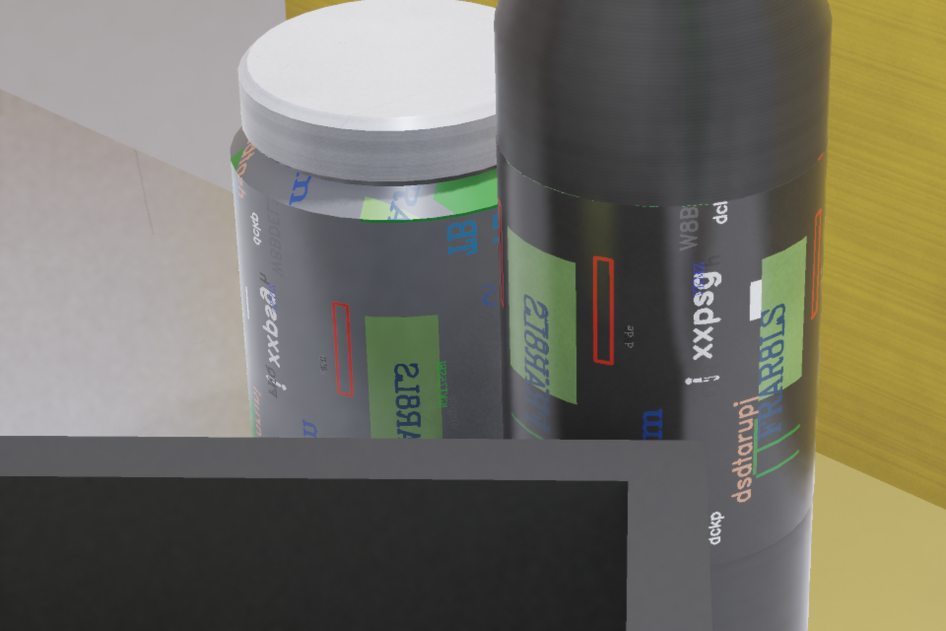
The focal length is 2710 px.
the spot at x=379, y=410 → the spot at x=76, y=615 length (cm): 10
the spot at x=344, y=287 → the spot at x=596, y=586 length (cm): 10
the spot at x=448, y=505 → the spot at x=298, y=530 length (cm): 3
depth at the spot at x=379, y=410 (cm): 56
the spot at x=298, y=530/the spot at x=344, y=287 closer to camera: spot at x=298, y=530
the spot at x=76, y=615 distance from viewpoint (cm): 48
